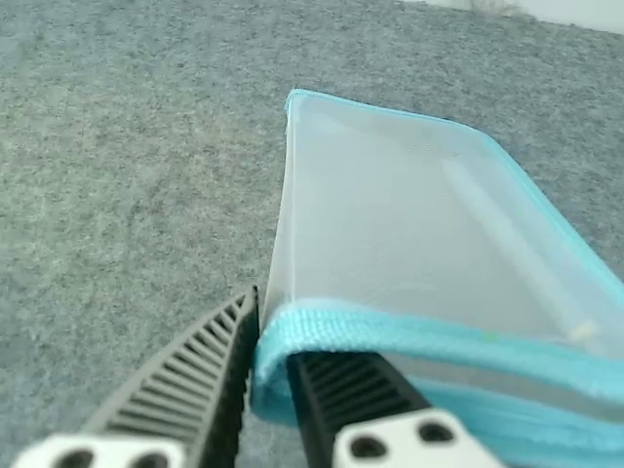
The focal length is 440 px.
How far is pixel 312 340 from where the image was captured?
0.096 meters

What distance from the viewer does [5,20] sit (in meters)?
0.317

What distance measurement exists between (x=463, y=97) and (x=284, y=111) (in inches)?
4.93

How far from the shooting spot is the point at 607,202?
0.258m

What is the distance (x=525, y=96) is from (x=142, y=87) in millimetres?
261

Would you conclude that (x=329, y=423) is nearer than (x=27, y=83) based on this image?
Yes

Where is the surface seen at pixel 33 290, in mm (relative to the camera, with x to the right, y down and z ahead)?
(-130, 26, 208)

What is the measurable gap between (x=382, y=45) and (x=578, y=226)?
0.188m

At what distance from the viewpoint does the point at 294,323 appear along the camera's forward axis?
9.9cm

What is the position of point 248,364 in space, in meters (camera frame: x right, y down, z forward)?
(-0.015, 0.032, 0.109)

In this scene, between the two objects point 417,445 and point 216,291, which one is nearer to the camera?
point 417,445

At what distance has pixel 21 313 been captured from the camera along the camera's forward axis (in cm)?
20.2

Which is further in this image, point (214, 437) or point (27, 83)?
point (27, 83)

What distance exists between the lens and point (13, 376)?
18.7 cm

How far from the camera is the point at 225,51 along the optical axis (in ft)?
1.028

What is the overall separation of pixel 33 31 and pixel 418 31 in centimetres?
28.3

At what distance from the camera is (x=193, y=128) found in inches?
10.63
